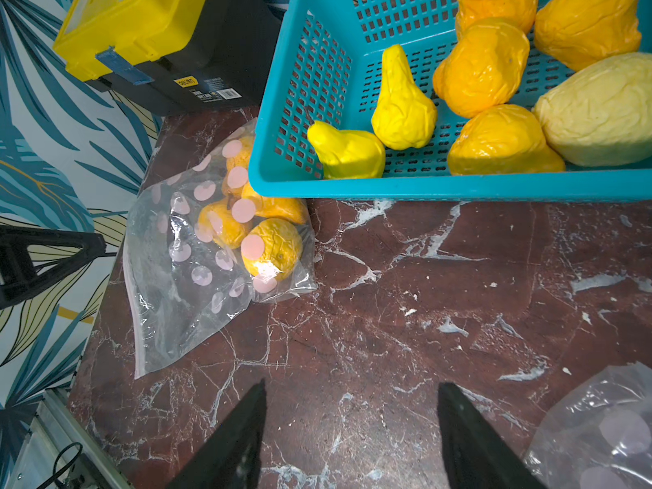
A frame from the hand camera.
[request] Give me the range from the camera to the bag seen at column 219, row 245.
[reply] About 35.7 cm.
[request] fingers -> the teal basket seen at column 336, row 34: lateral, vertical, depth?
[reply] The move is 2.0 cm left, 14.9 cm up and 34.8 cm forward.
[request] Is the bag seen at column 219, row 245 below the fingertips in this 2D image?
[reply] No.
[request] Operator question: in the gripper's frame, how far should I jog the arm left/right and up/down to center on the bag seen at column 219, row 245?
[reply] The alignment correction needed for the bag seen at column 219, row 245 in the tool frame is 17.2 cm left and 7.7 cm down.
